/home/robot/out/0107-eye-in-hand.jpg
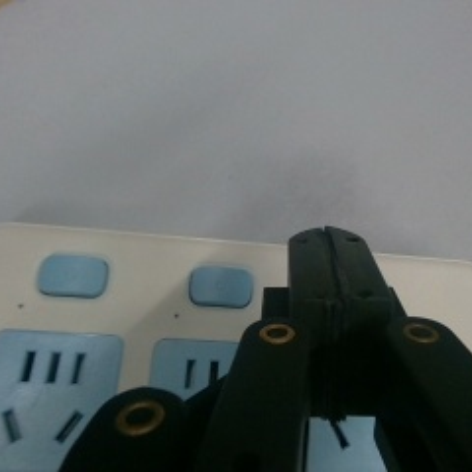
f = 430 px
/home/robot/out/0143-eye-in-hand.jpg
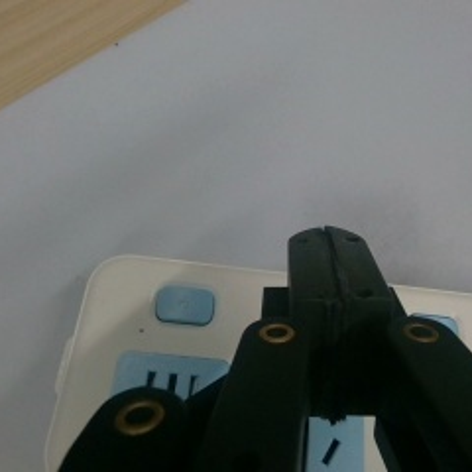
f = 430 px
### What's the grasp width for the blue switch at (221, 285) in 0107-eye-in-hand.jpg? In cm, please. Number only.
1.2

